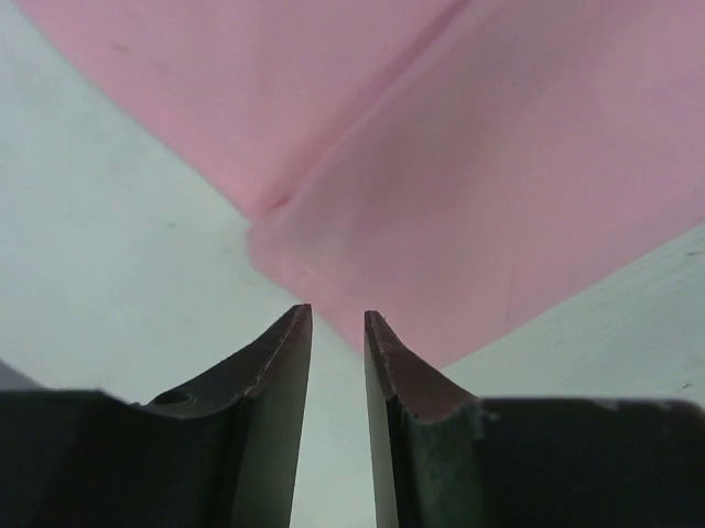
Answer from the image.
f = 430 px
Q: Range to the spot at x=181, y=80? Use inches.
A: 6.7 in.
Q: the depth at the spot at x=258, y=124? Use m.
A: 0.176 m.
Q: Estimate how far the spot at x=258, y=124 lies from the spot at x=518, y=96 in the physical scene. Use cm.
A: 10.0 cm.
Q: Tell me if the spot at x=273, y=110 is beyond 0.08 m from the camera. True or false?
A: True.
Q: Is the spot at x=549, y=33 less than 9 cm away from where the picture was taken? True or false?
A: False.
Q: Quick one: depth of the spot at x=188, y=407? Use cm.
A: 6.7 cm.
